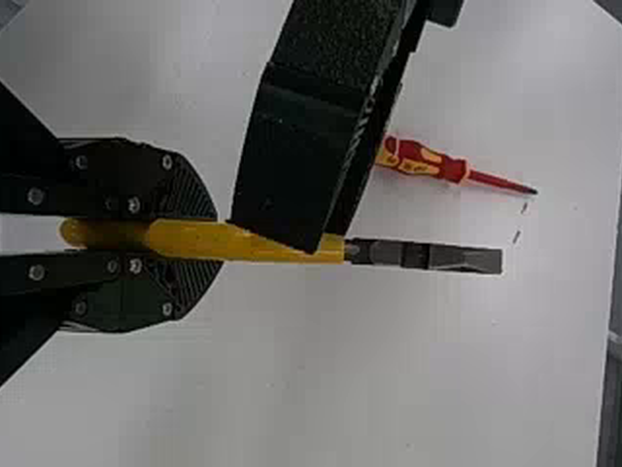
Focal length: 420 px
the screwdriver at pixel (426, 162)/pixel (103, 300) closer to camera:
Pixel (103, 300).
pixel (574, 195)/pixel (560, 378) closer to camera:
Pixel (560, 378).
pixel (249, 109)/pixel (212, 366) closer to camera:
Pixel (212, 366).
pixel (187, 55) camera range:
35.4 cm.
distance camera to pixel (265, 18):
38.7 cm.
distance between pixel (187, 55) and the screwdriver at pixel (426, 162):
22.0 cm.
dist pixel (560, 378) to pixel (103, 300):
40.6 cm.
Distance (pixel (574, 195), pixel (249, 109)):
37.2 cm.
